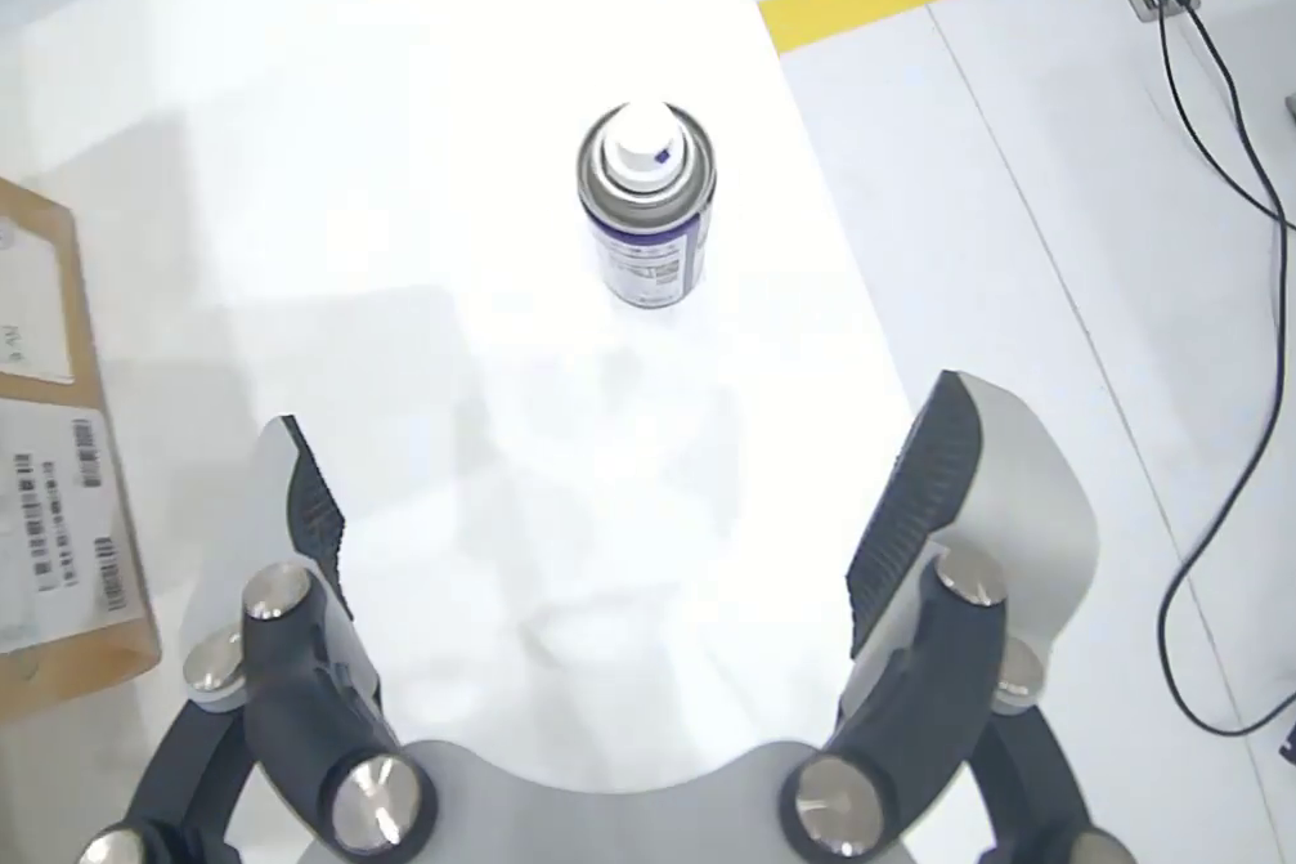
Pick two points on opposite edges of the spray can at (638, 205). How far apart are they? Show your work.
Real size ≈ 4.0 cm
Endpoints: (581, 205), (712, 205)
Apparent size = 712 - 581 = 131 px
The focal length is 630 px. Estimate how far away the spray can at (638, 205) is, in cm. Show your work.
Distance = focal length × real size / apparent size = 630 × 4.0 / 131 = 19.2 cm
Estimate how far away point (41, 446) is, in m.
0.259
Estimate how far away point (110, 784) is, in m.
0.270
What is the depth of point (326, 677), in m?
0.074
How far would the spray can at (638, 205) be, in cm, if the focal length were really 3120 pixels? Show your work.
Distance = focal length × real size / apparent size = 3120 × 4.0 / 131 = 95.3 cm
